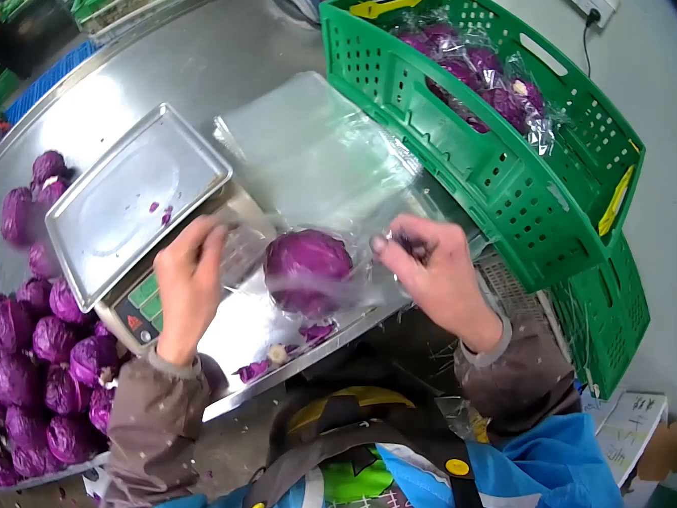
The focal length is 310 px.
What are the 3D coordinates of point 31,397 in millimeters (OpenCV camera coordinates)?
(-554, 269, 307)

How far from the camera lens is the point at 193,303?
0.233 metres

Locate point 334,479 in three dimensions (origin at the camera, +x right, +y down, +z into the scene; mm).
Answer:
(7, 204, 229)

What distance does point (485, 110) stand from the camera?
34.8 cm

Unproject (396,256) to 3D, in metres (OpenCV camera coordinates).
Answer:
(0.043, 0.002, 0.225)

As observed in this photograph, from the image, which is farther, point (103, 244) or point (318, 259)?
point (103, 244)

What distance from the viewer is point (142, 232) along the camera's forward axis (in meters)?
0.412

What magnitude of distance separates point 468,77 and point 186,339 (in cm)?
64.1

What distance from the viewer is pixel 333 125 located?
0.590 metres

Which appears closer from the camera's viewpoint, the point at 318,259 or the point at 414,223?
the point at 414,223

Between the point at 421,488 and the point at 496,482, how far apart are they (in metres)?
0.069

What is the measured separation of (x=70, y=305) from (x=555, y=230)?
796 millimetres

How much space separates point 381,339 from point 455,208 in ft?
2.548

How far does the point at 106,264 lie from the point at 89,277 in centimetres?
4.1

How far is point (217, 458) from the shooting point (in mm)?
1061

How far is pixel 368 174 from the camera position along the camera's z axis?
567 mm

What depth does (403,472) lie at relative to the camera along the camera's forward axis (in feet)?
0.698

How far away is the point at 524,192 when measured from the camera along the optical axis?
373 mm

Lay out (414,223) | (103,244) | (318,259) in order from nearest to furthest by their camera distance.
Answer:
(414,223) < (318,259) < (103,244)

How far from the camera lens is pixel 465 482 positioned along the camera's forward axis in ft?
0.636

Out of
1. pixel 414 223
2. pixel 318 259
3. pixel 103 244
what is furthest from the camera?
pixel 103 244

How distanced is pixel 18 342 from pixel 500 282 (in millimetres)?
1322
